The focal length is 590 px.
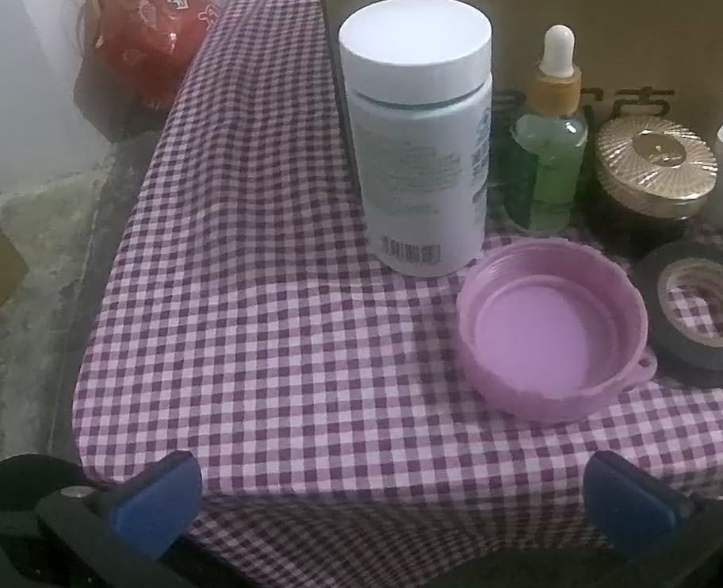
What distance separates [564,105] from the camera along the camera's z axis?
0.690 ft

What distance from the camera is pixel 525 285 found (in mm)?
236

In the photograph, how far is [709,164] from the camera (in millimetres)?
221

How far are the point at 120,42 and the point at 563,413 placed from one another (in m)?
0.991

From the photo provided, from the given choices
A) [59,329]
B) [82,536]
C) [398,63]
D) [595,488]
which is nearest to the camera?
[82,536]

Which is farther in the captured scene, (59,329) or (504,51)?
(59,329)

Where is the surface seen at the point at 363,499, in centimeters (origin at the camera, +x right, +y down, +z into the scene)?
(0.0, 7.3, 20.2)

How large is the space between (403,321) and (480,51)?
0.112 metres

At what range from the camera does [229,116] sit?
1.120 feet

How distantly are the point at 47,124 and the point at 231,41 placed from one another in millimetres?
932

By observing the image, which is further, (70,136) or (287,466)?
(70,136)

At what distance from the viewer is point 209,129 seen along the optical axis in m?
0.335

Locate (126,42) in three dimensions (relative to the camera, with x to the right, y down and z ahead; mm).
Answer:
(-409, -437, 909)

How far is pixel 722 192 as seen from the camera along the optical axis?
0.238 metres

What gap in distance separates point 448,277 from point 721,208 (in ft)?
0.453

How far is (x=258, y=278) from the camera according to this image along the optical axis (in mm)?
262

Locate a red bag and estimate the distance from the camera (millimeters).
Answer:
[142,32], 899 millimeters

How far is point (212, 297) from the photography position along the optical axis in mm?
260
